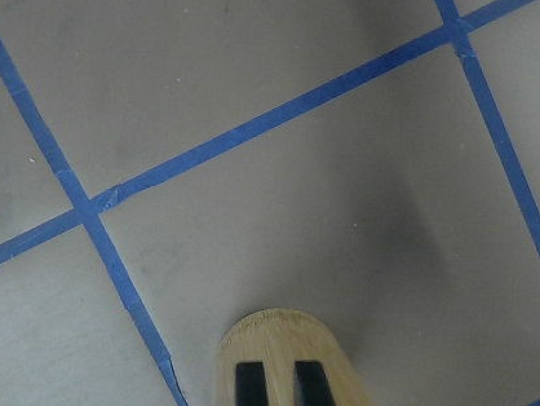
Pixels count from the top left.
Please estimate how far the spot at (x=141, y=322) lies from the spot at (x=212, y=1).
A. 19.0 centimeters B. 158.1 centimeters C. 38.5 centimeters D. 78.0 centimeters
A
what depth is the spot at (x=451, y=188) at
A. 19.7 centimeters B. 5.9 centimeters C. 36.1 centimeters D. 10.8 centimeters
C
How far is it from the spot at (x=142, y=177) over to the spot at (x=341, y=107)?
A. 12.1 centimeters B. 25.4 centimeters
A
